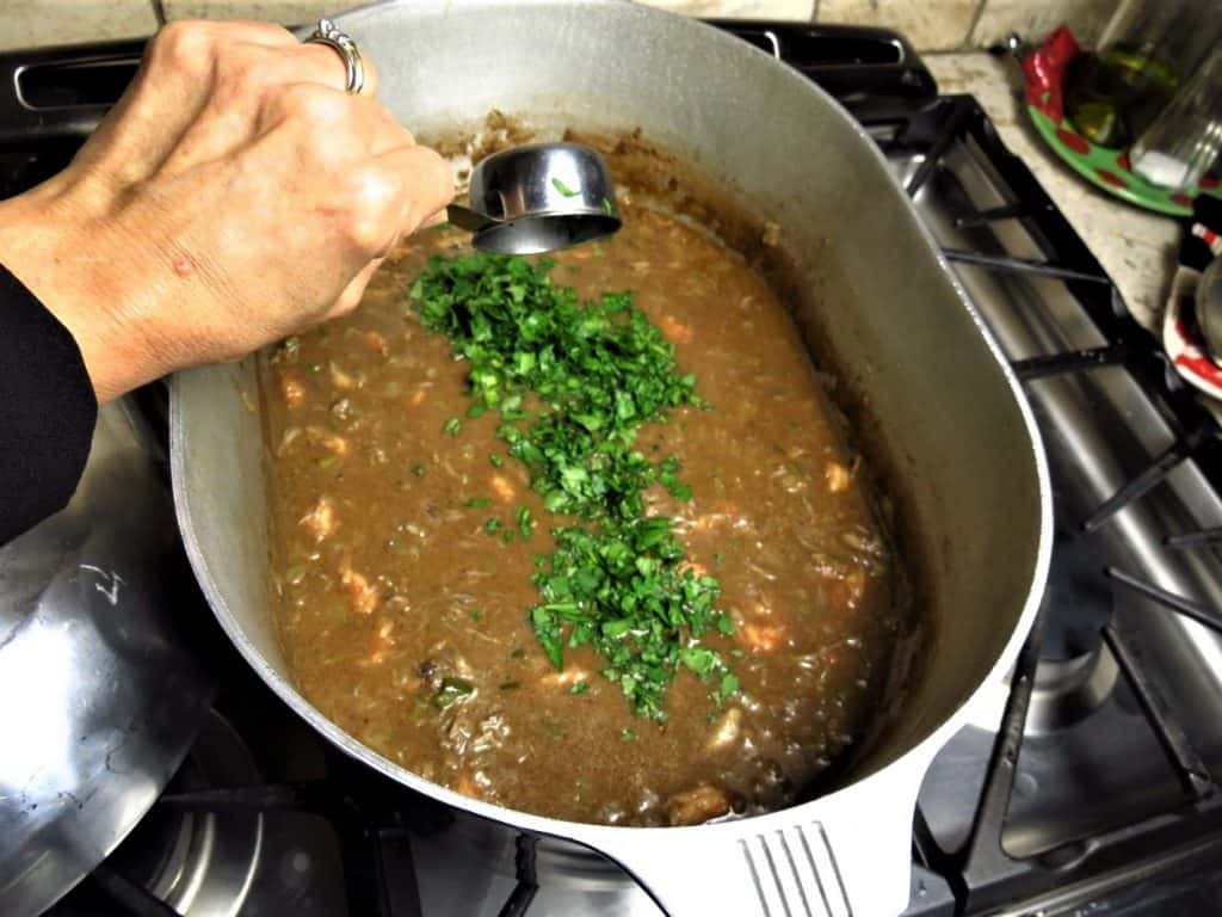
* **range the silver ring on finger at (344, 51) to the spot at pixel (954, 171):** 241 mm
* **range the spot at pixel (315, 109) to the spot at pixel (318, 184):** 19 mm
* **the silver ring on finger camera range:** 316 mm
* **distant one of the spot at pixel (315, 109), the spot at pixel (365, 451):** the spot at pixel (365, 451)
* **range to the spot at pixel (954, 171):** 460 mm
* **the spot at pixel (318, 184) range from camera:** 281 mm
